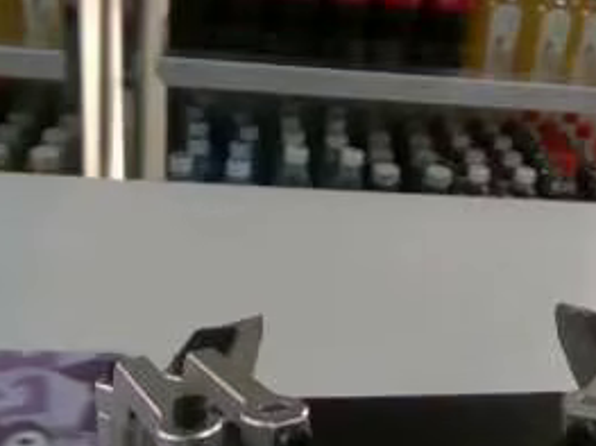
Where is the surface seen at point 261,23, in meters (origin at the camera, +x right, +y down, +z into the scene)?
(-0.048, -0.275, 1.032)

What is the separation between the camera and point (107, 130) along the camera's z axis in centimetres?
95.6

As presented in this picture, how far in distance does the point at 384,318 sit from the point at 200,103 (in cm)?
95.3

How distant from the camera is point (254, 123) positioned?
1.244 meters

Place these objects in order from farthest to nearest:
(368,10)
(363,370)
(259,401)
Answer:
(368,10), (363,370), (259,401)

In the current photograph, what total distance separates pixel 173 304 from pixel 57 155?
744 millimetres

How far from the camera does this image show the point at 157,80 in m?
1.037

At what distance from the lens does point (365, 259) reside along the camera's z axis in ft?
1.529

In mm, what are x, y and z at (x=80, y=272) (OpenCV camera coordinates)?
(-116, 26, 430)

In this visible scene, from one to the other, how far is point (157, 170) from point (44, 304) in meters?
0.717

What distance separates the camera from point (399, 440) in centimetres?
16.5

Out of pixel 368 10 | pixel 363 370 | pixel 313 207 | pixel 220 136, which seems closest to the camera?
pixel 363 370

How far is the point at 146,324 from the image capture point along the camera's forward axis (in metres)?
0.395

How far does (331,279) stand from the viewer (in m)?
0.443

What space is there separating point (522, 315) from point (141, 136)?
2.476 ft

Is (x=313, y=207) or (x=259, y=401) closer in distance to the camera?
(x=259, y=401)

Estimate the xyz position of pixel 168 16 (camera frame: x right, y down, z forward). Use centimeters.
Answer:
(-17.1, -27.8, 102.3)

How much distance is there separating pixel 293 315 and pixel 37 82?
3.204 ft

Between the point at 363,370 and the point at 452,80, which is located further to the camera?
the point at 452,80

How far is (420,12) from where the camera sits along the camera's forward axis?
3.391 feet

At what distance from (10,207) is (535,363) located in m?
0.327

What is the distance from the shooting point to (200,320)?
399mm
